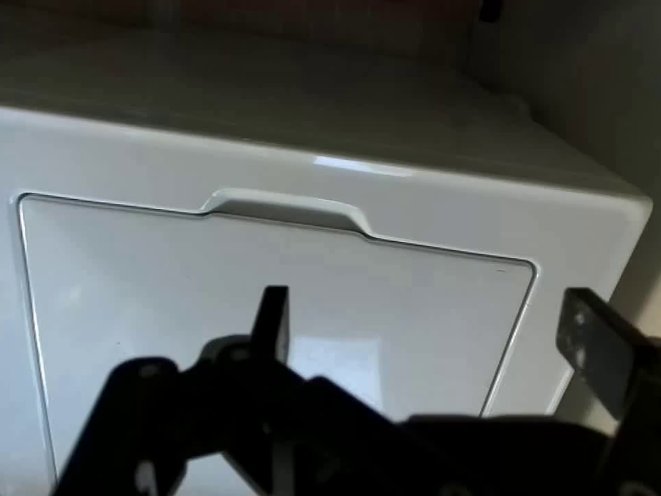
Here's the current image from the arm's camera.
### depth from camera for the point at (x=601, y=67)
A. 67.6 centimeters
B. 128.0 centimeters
A

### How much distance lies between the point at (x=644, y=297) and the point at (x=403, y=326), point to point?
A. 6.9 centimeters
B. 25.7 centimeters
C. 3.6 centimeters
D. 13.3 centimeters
B

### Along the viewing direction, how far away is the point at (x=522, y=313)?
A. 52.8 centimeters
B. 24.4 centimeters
A

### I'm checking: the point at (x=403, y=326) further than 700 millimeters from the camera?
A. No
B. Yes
A

